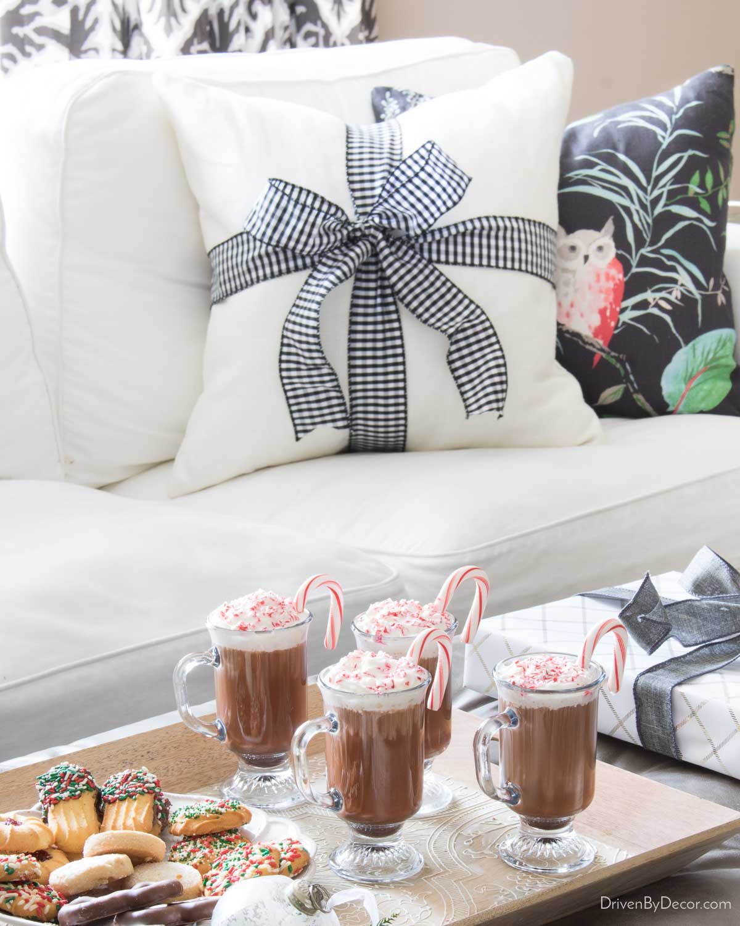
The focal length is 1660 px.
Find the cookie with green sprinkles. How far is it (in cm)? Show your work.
Pixel: (208, 818)
Edges: (169, 823), (251, 811)
Span in pixels = sqrt((251 - 169)^2 + (823 - 811)^2) = 83 px
Actual span: about 5.2 cm
Depth = focal length * actual span / span in pixels = 1660 * 5.2 / 83 = 104.0 cm
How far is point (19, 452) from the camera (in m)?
1.91
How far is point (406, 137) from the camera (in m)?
2.00
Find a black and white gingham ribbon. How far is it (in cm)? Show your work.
Pixel: (379, 283)
Edges: (351, 447), (423, 144)
Span in pixels = sqrt((423 - 351)^2 + (447 - 144)^2) = 311 px
Actual span: about 36.5 cm
Depth = focal length * actual span / span in pixels = 1660 * 36.5 / 311 = 194.8 cm
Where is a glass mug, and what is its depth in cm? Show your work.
Pixel: (543, 768)
Edges: (541, 653), (545, 871)
Span in pixels = sqrt((545 - 541)^2 + (871 - 653)^2) = 218 px
Actual span: about 13.8 cm
Depth = focal length * actual span / span in pixels = 1660 * 13.8 / 218 = 105.1 cm
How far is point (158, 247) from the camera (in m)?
2.01
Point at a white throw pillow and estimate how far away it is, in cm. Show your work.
Pixel: (327, 246)
Edges: (175, 464), (560, 145)
Span in pixels = sqrt((560 - 175)^2 + (464 - 145)^2) = 500 px
Actual span: about 58.8 cm
Depth = focal length * actual span / span in pixels = 1660 * 58.8 / 500 = 195.2 cm
